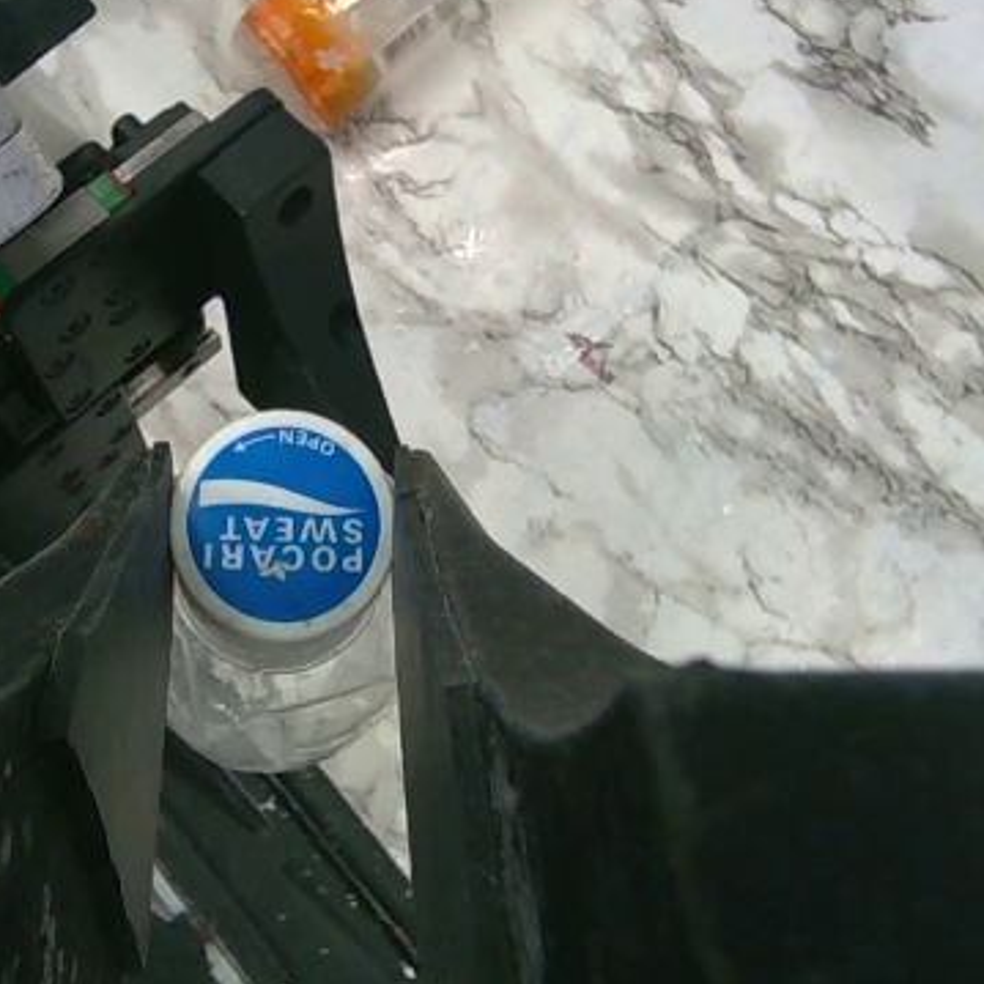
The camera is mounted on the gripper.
If depth is the z coordinate along the optical axis, pointing away from the lens, is the depth of the bottle at pixel column 363, row 4 higher than that of the cap at pixel column 283, row 497?
Answer:
yes
Which side edge, left or right, would the cap at pixel column 283, row 497 leave the frame through if it took the shortest horizontal path out?
Answer:
left
